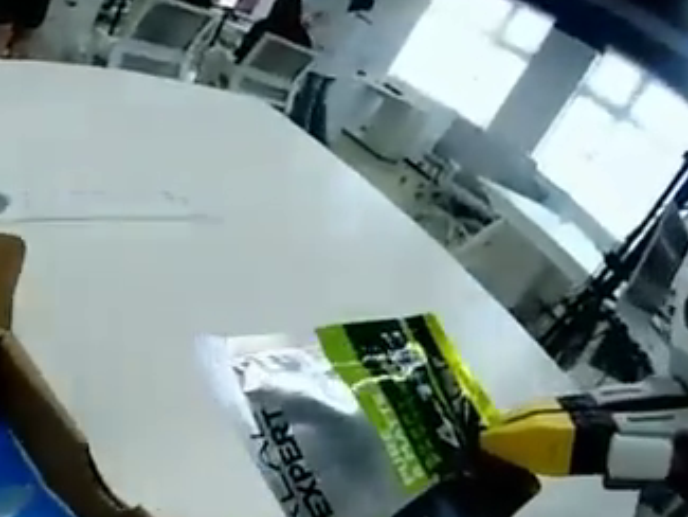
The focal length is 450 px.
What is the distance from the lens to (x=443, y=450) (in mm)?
176

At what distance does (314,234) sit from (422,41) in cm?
583.0

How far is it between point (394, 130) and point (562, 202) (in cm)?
197.9

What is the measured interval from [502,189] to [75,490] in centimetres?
240.0

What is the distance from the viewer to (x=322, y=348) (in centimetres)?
16.5

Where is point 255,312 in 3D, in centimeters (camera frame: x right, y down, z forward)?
(-7.7, 4.6, 38.0)

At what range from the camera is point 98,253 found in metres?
0.340

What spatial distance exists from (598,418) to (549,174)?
5.038m

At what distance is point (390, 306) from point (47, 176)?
0.410 meters

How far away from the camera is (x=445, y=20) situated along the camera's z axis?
5292 millimetres

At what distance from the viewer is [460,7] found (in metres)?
5.150

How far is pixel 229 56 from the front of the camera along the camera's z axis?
2.766 m

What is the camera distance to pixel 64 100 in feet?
1.889

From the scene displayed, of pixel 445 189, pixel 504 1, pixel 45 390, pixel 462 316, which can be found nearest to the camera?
pixel 45 390

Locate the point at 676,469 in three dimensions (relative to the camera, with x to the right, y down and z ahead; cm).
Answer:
(15.7, 8.6, 14.7)

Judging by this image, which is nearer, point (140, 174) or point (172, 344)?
point (172, 344)

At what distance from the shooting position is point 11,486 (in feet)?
0.388

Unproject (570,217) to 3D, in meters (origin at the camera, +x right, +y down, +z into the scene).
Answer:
(2.385, -0.516, 4.307)

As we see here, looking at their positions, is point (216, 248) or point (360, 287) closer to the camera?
point (216, 248)

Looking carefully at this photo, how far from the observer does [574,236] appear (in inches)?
108.08

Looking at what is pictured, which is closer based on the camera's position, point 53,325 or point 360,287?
point 53,325

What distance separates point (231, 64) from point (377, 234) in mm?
2522

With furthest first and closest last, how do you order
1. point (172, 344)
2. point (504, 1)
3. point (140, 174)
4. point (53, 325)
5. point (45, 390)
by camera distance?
point (504, 1) > point (140, 174) > point (172, 344) > point (53, 325) > point (45, 390)
